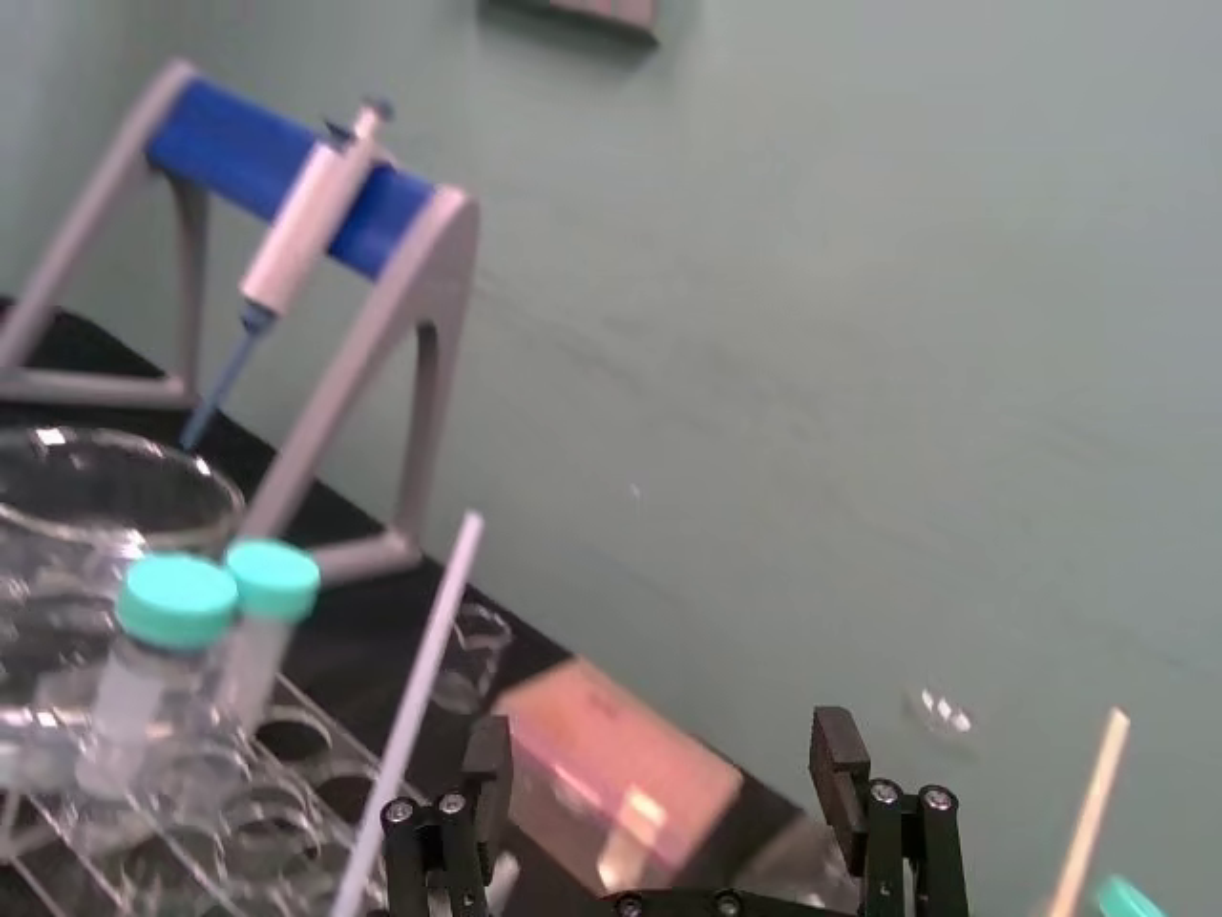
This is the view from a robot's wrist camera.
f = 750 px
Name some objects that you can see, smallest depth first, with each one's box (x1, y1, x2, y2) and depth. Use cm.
1. white plastic stick: [330, 512, 483, 917], 24.0 cm
2. glass beaker: [0, 428, 244, 718], 31.7 cm
3. wooden stick: [1048, 707, 1130, 917], 33.7 cm
4. pipette: [179, 101, 393, 451], 44.6 cm
5. blue and gray pipette stand: [0, 61, 479, 585], 44.9 cm
6. small clear glass beaker: [432, 602, 514, 714], 46.4 cm

